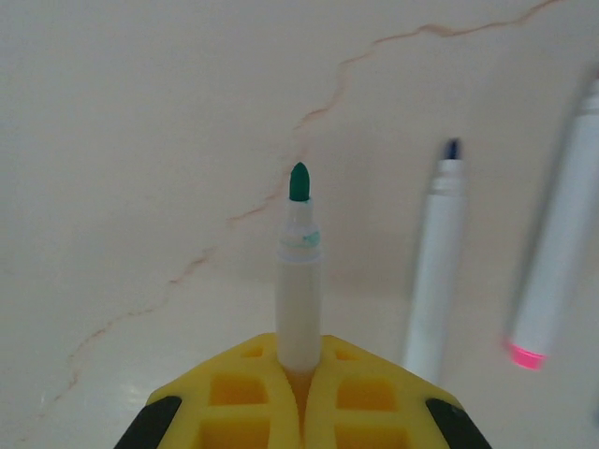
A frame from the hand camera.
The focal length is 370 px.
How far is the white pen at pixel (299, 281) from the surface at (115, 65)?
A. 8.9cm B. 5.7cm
A

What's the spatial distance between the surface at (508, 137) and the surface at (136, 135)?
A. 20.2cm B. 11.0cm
B

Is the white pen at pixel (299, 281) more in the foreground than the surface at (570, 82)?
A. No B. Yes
B

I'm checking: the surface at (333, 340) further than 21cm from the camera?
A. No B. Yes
A

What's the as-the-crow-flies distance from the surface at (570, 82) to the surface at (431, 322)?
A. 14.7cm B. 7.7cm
B

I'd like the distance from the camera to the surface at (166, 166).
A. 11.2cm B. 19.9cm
A

